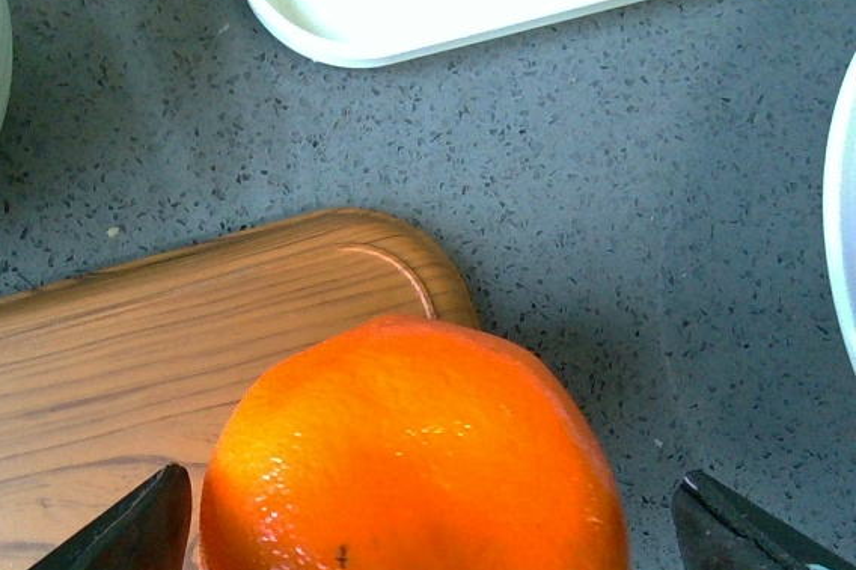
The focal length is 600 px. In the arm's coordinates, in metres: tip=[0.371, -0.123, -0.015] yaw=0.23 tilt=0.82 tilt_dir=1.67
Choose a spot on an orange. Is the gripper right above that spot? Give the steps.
Orange: pixel (415, 540)
Spot straight below the gripper: (425, 486)
Offset right in the picture: about -0.005 m
Offset up in the picture: about -0.009 m
Picture right, in the arm's axes = (cos(yaw), sin(yaw)) = (cos(0.23), sin(0.23)) = (0.974, 0.228)
Picture up, in the arm's axes = (-sin(yaw), cos(yaw)) = (-0.228, 0.974)
Move = offset right * picture right + offset up * picture up = -0.005 * (0.974, 0.228) + (-0.009) * (-0.228, 0.974) = (-0.003, -0.010) m
Goal = tip + move = (0.371, -0.123) + (-0.003, -0.010) = (0.368, -0.133) m
Length of the move = sqrt((-0.003)^2 + (-0.010)^2) = 0.010 m
Lined up (within 0.02 m)? 0.010 < 0.02, so yes
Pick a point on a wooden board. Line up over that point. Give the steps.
Wooden board: pixel (44, 400)
Spot straight below the gripper: (425, 486)
Offset right in the picture: about -0.081 m
Offset up in the picture: about 0.021 m
Picture right, in the arm's axes = (cos(yaw), sin(yaw)) = (cos(0.23), sin(0.23)) = (0.974, 0.228)
Picture up, in the arm's axes = (-sin(yaw), cos(yaw)) = (-0.228, 0.974)
Move = offset right * picture right + offset up * picture up = -0.081 * (0.974, 0.228) + 0.021 * (-0.228, 0.974) = (-0.084, 0.002) m
Goal = tip + move = (0.371, -0.123) + (-0.084, 0.002) = (0.287, -0.121) m
Length of the move = sqrt((-0.084)^2 + 0.002^2) = 0.084 m
Lined up before the move (within 0.02 m)? 0.084 >= 0.02, so no
